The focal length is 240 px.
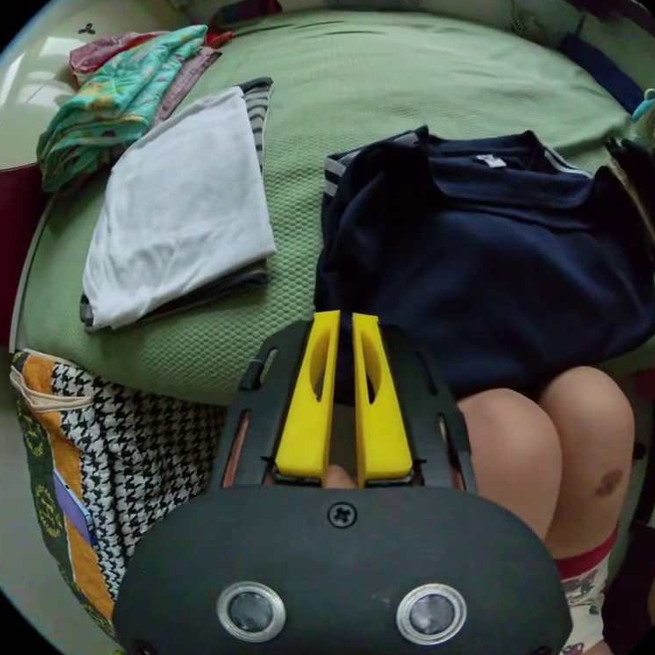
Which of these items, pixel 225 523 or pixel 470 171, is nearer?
pixel 225 523

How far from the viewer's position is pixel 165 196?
0.27 m

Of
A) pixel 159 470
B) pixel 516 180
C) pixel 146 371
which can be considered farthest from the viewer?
pixel 159 470

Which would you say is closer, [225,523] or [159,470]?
[225,523]

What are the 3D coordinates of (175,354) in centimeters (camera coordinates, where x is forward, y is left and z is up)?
(26.6, 18.4, -3.2)

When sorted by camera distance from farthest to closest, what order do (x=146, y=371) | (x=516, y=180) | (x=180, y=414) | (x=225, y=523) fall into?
(x=180, y=414)
(x=146, y=371)
(x=516, y=180)
(x=225, y=523)

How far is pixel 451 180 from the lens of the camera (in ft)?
0.75

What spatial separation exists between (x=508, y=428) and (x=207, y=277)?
1.039 feet

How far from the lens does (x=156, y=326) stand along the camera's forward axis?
0.27 meters

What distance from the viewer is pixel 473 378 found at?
0.20 metres

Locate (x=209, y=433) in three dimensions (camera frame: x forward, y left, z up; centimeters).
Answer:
(53.0, 29.1, -25.4)

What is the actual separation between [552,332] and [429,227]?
0.579 ft

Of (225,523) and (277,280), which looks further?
(277,280)

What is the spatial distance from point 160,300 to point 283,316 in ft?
0.49

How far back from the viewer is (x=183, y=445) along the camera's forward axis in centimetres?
45.7

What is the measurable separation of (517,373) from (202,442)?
619mm

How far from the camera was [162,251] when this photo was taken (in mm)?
258

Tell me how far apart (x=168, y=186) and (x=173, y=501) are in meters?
0.58

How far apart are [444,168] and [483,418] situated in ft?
0.88

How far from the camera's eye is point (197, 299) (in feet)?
0.83

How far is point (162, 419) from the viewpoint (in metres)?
0.41

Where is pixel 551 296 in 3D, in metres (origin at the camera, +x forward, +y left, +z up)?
(0.191, -0.237, 0.034)

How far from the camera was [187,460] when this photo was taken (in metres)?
0.46
